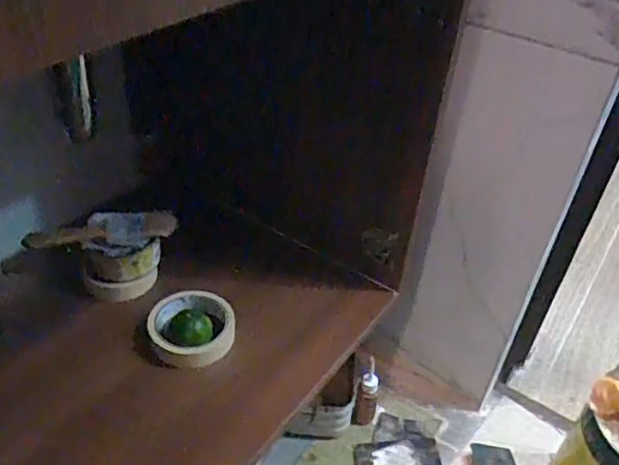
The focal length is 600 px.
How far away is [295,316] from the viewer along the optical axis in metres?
0.81

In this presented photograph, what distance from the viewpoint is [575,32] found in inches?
23.90

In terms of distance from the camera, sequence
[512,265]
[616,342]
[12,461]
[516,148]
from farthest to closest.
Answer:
1. [616,342]
2. [512,265]
3. [516,148]
4. [12,461]

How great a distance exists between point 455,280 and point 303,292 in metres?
0.25

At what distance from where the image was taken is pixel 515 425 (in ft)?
3.09

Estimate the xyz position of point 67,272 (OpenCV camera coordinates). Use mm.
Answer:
(-287, 47, 712)

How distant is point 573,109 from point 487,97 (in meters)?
0.11

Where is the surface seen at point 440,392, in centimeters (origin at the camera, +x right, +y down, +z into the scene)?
(21.6, 26.4, 99.2)

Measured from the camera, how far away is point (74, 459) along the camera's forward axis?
2.268ft

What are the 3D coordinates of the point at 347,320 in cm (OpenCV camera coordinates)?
(5.1, 11.9, 81.1)

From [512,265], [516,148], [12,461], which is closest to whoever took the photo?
[12,461]

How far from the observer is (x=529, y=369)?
102.3 cm

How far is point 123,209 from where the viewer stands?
2.537 ft

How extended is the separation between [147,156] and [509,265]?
530 millimetres

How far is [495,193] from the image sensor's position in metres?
0.80

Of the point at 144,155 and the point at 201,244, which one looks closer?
the point at 144,155

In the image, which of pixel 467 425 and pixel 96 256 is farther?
pixel 467 425

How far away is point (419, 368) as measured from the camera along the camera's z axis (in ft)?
3.25

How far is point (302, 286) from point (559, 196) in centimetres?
36.2

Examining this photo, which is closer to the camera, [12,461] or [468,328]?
[12,461]

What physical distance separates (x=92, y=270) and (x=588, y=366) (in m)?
0.85

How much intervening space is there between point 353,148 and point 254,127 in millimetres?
121

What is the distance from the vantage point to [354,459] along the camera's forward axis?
86.8cm
